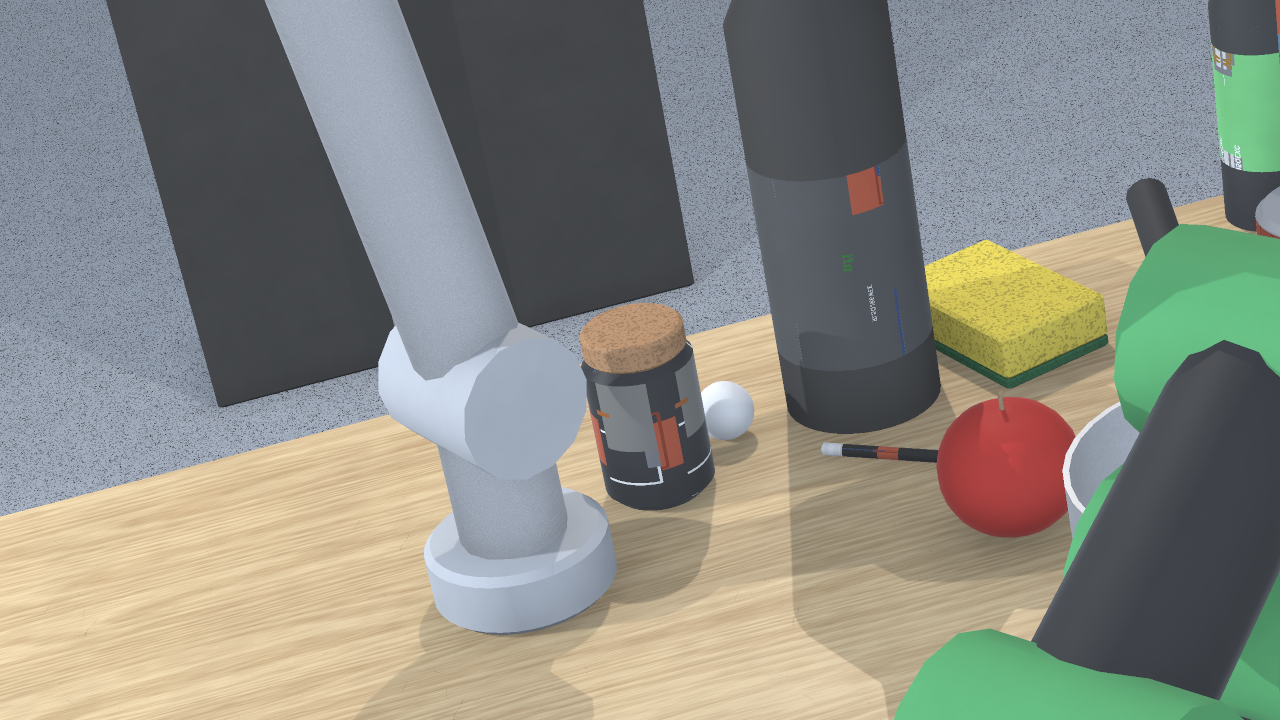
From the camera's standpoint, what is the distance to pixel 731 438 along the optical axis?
60.63 inches

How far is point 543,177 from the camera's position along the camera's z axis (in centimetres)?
315.2

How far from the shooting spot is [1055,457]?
1373 mm

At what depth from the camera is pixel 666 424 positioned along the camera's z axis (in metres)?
1.465

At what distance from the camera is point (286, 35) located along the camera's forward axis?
4.153ft

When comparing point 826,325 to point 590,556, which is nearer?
point 590,556

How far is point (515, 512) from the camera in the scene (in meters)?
1.395

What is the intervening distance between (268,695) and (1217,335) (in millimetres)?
603

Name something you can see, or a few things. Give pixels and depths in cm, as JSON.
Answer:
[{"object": "sponge", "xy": [1010, 314], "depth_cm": 155.4}]

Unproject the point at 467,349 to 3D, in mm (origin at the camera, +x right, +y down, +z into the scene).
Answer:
(-84, -5, 1349)

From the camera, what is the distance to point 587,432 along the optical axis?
158.5cm

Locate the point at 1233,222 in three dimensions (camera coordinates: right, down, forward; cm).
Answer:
(36.0, -8.3, 167.5)

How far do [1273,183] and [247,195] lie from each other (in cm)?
165.3

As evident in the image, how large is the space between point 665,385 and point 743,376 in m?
0.164

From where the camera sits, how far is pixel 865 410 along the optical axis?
1523 millimetres

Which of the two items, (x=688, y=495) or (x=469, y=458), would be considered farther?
(x=688, y=495)

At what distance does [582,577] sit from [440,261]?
189 mm

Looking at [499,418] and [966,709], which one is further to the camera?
[499,418]
